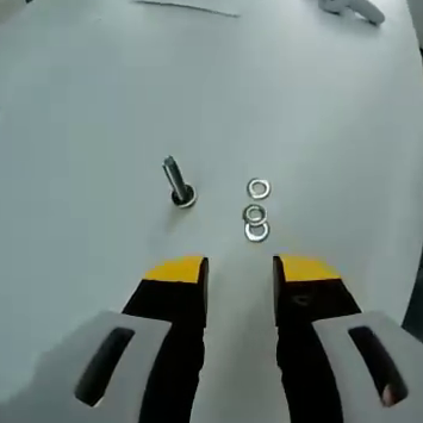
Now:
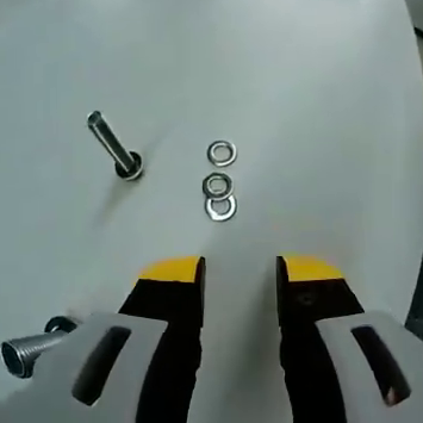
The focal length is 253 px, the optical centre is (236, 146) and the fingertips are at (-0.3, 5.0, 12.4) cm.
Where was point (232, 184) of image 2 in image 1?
[266, 213]
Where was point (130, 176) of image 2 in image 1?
[183, 204]
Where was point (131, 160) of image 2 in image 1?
[186, 191]
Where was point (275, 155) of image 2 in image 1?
[300, 190]
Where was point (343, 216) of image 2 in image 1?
[352, 239]
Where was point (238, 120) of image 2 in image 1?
[271, 161]
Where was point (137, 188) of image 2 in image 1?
[189, 215]
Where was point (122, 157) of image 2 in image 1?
[180, 189]
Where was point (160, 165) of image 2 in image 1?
[207, 195]
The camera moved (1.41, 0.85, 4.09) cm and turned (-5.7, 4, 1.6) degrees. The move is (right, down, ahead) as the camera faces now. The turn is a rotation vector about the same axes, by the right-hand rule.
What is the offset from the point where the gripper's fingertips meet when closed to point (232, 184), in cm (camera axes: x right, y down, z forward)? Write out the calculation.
In image 1: (266, 213)
Lens distortion: too large to triangulate
Depth by eye ≈ 15.8 cm
Right of the camera = (x - centre x) * depth / focal length = (232 - 236) * 15.8 / 253 = -0.2 cm
Down from the camera = (y - centre y) * depth / focal length = (184 - 146) * 15.8 / 253 = 2.4 cm
Offset = (right, down, depth) - fingertips = (-0.2, 2.4, 15.8) - (-0.3, 5.0, 12.4) = (0.1, -2.6, 3.4) cm
Between the fingers? no
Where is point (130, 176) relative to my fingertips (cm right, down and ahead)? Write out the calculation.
In image 1: (183, 204)
Lens distortion: too large to triangulate
Depth by eye ≈ 14.9 cm
Right of the camera ≈ -6.7 cm
Down from the camera ≈ 1.9 cm
Offset = (right, down, depth) - fingertips = (-6.7, 1.9, 14.9) - (-0.3, 5.0, 12.4) = (-6.4, -3.1, 2.5) cm
Between the fingers? no
